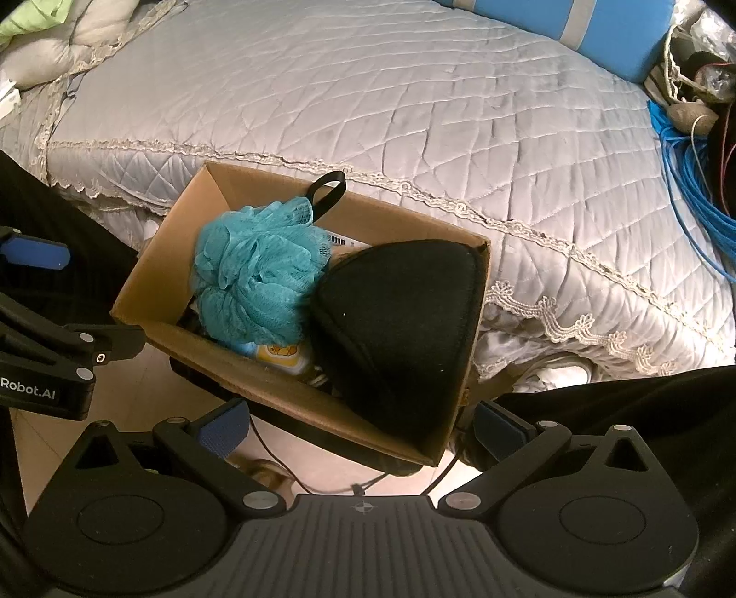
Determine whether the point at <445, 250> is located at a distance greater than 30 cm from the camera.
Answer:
no
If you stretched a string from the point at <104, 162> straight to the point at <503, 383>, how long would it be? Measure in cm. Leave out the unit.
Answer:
72.2
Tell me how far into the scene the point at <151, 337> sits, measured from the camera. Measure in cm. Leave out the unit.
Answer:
21.9
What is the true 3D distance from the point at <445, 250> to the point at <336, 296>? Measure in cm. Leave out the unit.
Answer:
7.6
